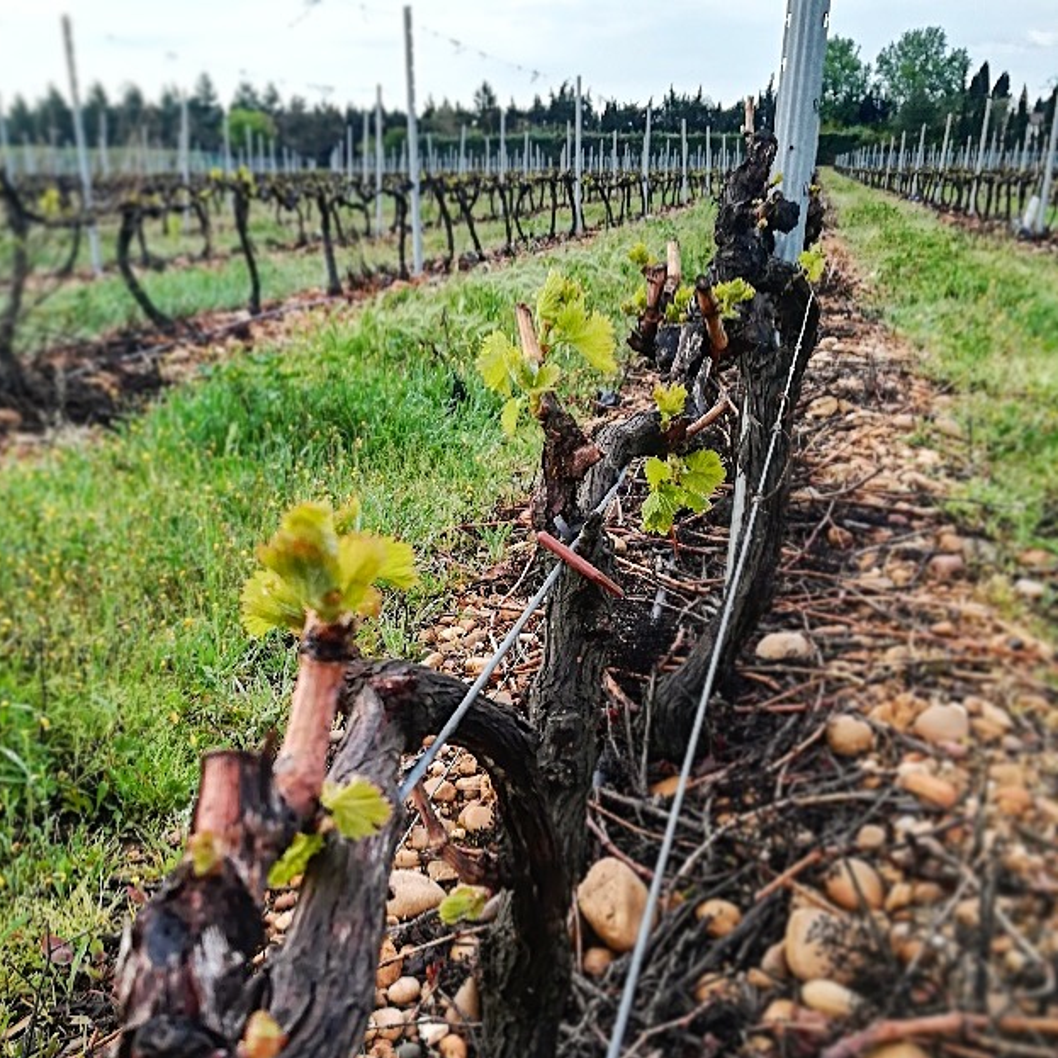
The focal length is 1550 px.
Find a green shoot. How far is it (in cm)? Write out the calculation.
Position in the image: (321, 571)
Opposite edges: (243, 598), (403, 544)
Apparent span = √((403 − 243)² + (598 − 544)²) = 169 px
Actual span ≈ 7.0 cm
Distance from the camera = focal length × actual span / apparent span = 1550 × 7.0 / 169 = 64.2 cm
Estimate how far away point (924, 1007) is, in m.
0.54
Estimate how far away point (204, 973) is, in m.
0.56
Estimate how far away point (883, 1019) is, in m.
0.54
